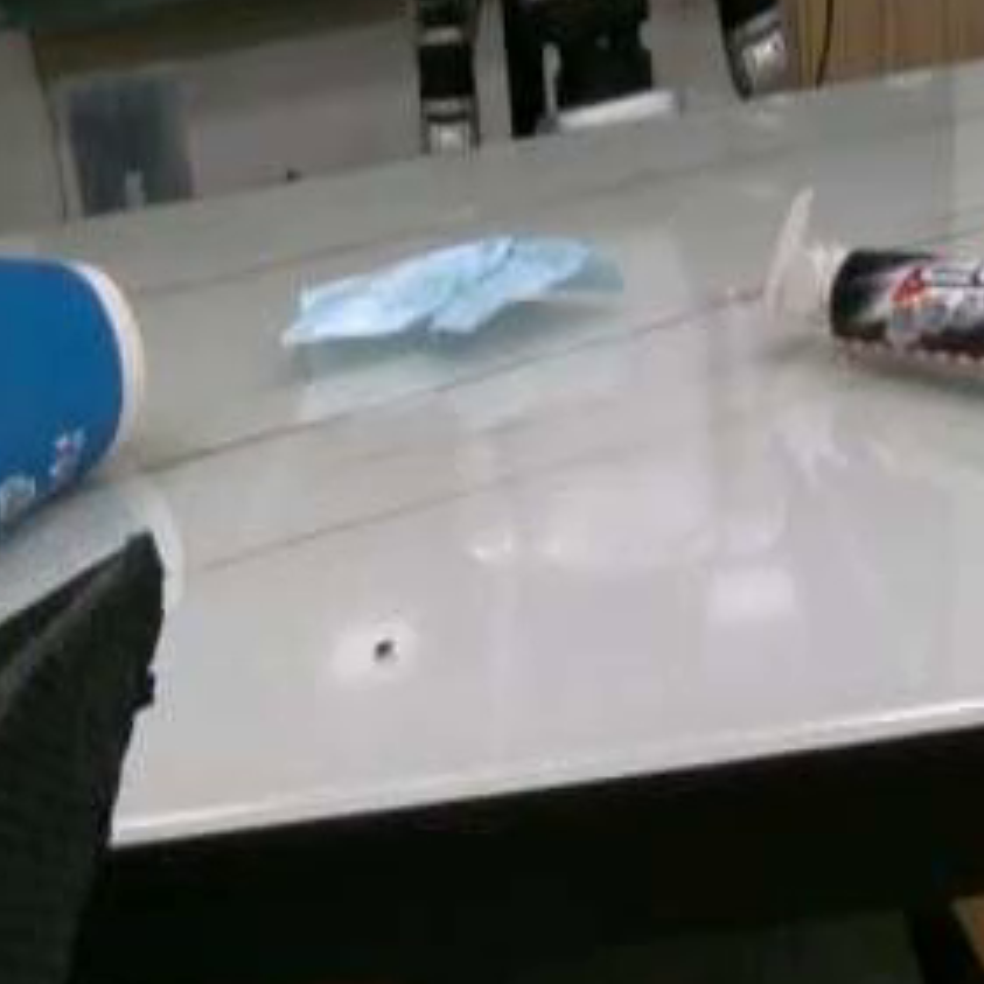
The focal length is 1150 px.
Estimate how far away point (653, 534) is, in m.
0.32
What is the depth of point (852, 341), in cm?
38.9
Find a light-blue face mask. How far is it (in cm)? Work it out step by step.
Position in the image: (449, 288)
Opposite edges: (284, 341), (596, 249)
Span in pixels = √((596 − 284)² + (341 − 249)²) = 325 px
Real span ≈ 13.7 cm
Distance from the camera = focal length × real span ÷ span in pixels = 1150 × 13.7 ÷ 325 = 48.5 cm
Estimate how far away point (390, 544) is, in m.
0.34
